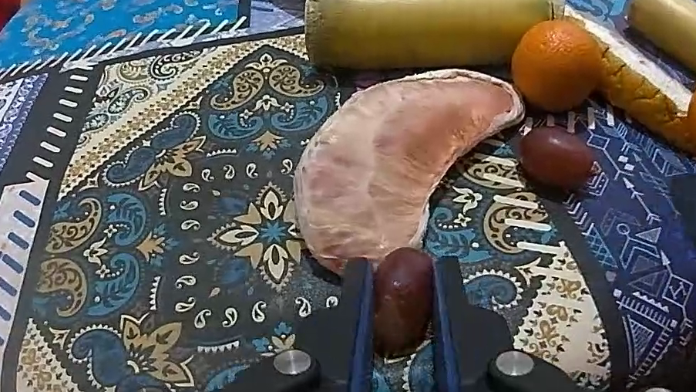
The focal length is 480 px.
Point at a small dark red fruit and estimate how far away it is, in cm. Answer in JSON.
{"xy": [402, 299], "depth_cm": 11.2}
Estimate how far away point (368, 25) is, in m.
0.185
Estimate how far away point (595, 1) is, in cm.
27.0
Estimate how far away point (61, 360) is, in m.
0.100
